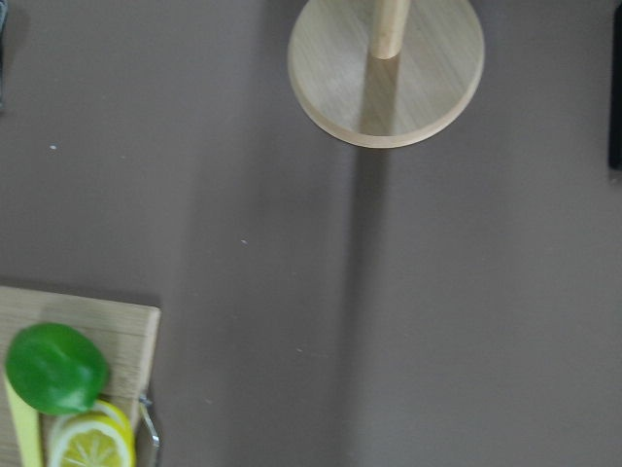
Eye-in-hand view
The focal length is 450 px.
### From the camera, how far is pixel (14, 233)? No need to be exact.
0.36 metres

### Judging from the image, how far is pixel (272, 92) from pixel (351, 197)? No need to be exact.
0.11 metres

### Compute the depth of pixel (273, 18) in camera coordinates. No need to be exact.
0.37 metres

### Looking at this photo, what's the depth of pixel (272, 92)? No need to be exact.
0.36 metres

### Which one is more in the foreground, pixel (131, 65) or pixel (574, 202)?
pixel (574, 202)

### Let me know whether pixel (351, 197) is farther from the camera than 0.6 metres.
no

